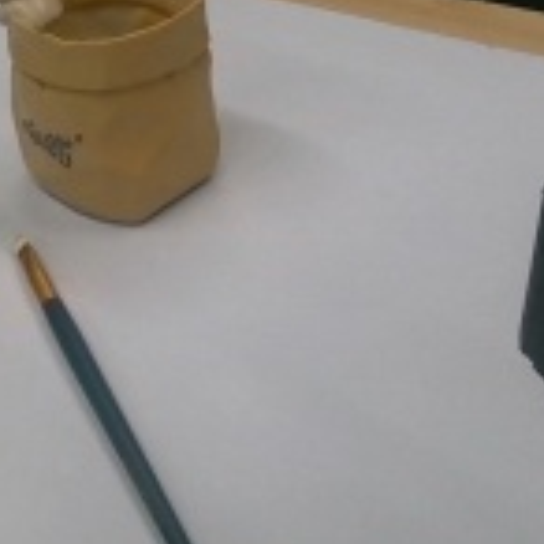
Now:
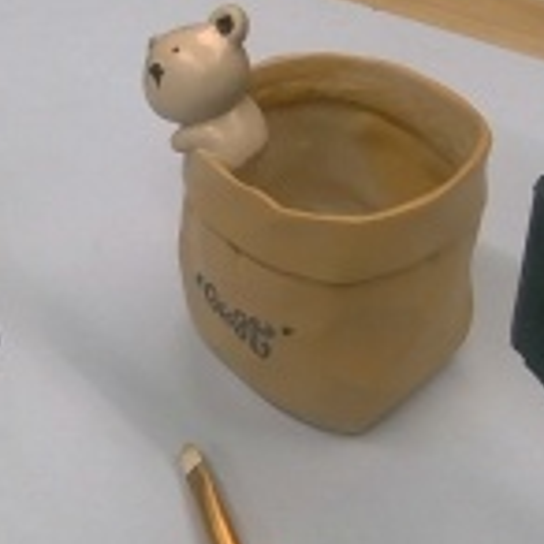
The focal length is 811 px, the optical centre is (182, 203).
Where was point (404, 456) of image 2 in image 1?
[171, 232]
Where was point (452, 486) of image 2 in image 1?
[202, 245]
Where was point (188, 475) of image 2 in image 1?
[18, 253]
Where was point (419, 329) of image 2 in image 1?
[171, 135]
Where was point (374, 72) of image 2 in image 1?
out of view
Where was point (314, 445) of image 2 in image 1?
[111, 233]
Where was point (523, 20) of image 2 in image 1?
out of view
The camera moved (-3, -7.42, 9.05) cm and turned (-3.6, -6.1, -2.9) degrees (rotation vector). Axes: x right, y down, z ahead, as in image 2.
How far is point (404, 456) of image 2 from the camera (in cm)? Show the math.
Match in image 1: (171, 232)
Lens distortion: small
Without the rotation = (171, 232) rotated by (3.6, 6.1, 2.9) degrees = (257, 183)
Parallax in y = 183 - 456 = -273 px
Pixels from centre = 183 - 203 = -20 px
Depth = (focal length * move down - pixels from centre * move ahead) / parallax = (811 * (-7.42) - (-20) * 9.05) / (-273) = (-6017.62 - (-181)) / (-273) = -5836.62 / (-273) = 21.4 cm
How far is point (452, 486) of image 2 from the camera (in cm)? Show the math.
Match in image 1: (202, 245)
Lens distortion: small
Without the rotation = (202, 245) rotated by (3.6, 6.1, 2.9) degrees = (288, 197)
Parallax in y = 197 - 486 = -289 px
Pixels from centre = 197 - 203 = -6 px
Depth = (focal length * move down - pixels from centre * move ahead) / parallax = (811 * (-7.42) - (-6) * 9.05) / (-289) = (-6017.62 - (-54.3)) / (-289) = -5963.32 / (-289) = 20.6 cm
